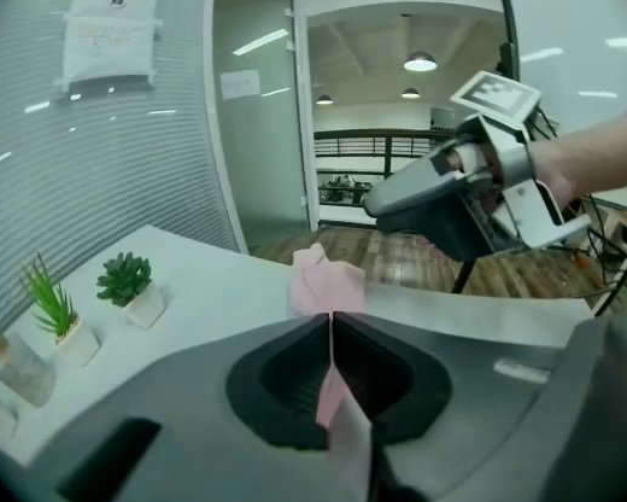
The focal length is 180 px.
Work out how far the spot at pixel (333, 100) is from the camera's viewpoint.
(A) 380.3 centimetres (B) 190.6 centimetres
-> A
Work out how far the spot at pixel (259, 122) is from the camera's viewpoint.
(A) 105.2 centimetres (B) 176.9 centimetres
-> A
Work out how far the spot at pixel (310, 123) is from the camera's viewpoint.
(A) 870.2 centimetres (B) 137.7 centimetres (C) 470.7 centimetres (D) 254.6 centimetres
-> B
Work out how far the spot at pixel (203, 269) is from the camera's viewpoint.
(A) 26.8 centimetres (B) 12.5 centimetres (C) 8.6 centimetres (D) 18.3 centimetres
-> A
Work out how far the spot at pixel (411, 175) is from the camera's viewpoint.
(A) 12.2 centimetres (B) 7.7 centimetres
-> A
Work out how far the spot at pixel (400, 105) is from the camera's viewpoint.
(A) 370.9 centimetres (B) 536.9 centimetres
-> A
